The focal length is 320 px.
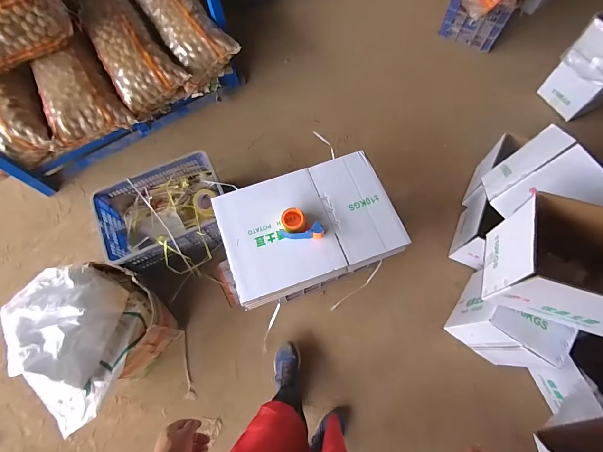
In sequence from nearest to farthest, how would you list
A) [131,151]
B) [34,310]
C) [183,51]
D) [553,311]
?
[553,311] < [34,310] < [183,51] < [131,151]

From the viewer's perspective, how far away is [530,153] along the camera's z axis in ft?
3.737

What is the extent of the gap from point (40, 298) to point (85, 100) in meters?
0.910

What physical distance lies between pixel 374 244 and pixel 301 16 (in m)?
1.802

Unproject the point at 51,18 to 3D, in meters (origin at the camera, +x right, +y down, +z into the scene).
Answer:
(-1.124, -0.934, 1.429)

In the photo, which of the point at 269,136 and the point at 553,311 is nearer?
the point at 553,311

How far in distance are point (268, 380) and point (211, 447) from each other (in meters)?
0.367

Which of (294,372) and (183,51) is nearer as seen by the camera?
(294,372)

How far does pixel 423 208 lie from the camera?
1.516m

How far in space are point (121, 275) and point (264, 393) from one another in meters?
0.789

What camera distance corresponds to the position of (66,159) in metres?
1.709

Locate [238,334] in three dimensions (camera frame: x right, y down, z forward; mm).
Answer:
(-286, 495, 1440)

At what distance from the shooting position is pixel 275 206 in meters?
1.169

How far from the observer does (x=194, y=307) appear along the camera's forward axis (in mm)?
1472

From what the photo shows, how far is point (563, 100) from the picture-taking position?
5.777ft

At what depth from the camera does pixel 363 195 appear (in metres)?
1.185

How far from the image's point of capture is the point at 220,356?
1421 millimetres

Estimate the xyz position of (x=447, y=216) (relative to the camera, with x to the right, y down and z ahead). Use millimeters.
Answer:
(712, -47, 1542)

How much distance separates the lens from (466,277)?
144.4 cm

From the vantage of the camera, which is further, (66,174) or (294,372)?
(66,174)

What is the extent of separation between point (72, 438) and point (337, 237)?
136.7 centimetres

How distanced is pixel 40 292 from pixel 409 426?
5.151 ft

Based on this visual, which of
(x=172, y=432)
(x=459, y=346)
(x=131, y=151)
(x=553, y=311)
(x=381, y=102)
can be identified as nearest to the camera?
(x=172, y=432)
